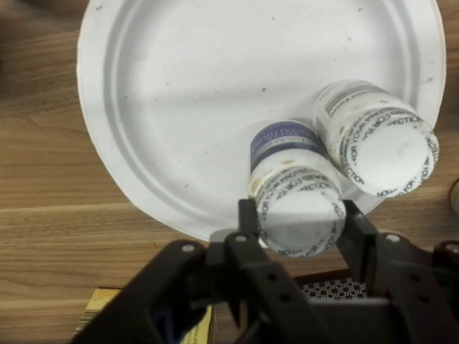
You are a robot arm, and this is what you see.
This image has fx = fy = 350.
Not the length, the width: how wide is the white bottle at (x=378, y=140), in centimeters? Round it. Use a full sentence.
Width-wise, the white bottle at (x=378, y=140) comes in at 4 cm.

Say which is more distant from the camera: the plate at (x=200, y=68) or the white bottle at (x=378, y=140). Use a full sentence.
Between the plate at (x=200, y=68) and the white bottle at (x=378, y=140), the object deeper in the scene is the plate.

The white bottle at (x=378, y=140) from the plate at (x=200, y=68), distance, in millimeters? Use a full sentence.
In the real scene, the white bottle at (x=378, y=140) and the plate at (x=200, y=68) are separated by 126 mm, point to point.

